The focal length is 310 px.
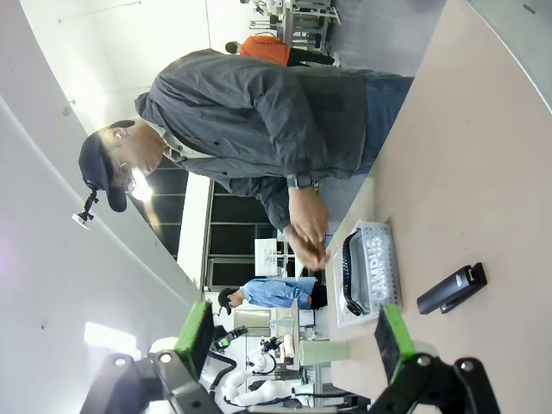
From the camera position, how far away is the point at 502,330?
28.8 cm

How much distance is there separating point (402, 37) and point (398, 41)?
0.075 metres

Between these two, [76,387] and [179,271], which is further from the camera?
[179,271]

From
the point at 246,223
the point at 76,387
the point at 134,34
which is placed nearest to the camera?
the point at 76,387

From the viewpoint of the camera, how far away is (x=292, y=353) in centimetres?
235.4

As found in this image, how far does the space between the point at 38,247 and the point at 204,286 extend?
13.175 feet

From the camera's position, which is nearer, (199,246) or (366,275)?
(366,275)

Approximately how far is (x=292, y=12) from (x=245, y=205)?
350.9 cm

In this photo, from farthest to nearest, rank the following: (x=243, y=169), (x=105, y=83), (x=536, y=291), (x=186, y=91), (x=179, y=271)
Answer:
(x=179, y=271), (x=105, y=83), (x=243, y=169), (x=186, y=91), (x=536, y=291)

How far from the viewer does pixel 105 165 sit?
2.401ft

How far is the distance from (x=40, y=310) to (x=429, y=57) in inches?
89.71

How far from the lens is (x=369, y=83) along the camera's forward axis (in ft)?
2.552

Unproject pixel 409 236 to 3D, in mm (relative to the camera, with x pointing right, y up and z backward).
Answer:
(262, -45, -572)

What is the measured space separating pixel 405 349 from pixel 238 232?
18.378 feet

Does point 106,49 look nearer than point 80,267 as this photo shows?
No

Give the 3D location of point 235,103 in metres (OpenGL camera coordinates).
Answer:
(-0.096, 0.260, -0.696)

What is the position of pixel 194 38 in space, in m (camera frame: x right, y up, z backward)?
(-1.048, 2.254, -3.468)

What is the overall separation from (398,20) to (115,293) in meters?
3.349

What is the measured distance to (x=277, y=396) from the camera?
2143 mm

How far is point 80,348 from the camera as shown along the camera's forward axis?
1.909 m

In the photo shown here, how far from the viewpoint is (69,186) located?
197.5cm

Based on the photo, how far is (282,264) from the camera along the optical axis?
4.685 meters

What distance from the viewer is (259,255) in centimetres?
480.6
